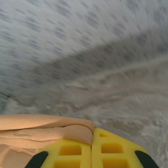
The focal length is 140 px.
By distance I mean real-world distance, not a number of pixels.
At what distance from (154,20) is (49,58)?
1.274ft

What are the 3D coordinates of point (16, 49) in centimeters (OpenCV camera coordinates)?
(-25.4, -13.0, 52.2)

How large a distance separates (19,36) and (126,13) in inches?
13.73

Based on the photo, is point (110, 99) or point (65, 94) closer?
point (110, 99)

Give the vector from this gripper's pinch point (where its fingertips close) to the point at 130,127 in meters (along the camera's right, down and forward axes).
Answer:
(0.138, 0.100, 0.321)

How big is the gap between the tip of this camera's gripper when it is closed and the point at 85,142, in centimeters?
2.1

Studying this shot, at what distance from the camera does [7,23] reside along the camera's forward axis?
42.9cm

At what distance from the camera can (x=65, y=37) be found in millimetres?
454

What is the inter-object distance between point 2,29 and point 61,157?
509 millimetres

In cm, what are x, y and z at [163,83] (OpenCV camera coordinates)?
(25.7, -0.3, 43.0)

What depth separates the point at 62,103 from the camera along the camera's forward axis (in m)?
0.601

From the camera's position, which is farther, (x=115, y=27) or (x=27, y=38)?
(x=27, y=38)

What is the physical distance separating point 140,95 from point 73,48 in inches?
11.17

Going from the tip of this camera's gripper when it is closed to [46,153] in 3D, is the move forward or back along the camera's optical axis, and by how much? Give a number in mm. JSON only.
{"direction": "back", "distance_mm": 30}

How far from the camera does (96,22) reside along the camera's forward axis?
40.0 centimetres

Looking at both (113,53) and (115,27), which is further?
(113,53)

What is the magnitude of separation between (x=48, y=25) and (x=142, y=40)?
0.989 ft

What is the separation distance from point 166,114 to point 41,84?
23.02 inches

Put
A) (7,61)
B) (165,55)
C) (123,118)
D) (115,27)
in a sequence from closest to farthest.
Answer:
(115,27) → (123,118) → (165,55) → (7,61)

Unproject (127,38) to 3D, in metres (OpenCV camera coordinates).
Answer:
(0.140, -0.147, 0.438)

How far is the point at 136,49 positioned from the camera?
0.475m

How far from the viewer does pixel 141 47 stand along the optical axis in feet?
1.521

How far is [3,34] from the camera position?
18.32 inches

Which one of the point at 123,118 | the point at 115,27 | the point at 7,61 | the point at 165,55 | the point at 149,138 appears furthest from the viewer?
the point at 7,61

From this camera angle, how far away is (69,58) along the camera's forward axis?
544mm

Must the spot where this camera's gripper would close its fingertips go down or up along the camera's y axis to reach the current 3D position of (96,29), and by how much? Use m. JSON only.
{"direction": "up", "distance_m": 0.203}

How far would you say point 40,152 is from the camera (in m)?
0.065
